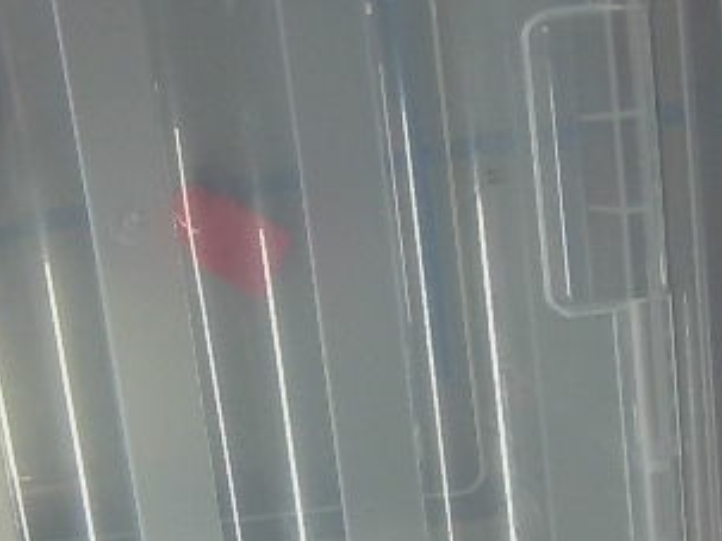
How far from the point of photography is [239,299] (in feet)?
1.216

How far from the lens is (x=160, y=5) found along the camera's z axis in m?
0.359

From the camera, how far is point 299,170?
1.198ft

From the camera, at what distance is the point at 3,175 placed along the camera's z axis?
1.199 ft

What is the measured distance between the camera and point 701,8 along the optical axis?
31.5 centimetres

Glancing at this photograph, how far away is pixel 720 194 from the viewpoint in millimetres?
321

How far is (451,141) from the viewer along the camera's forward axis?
1.179ft
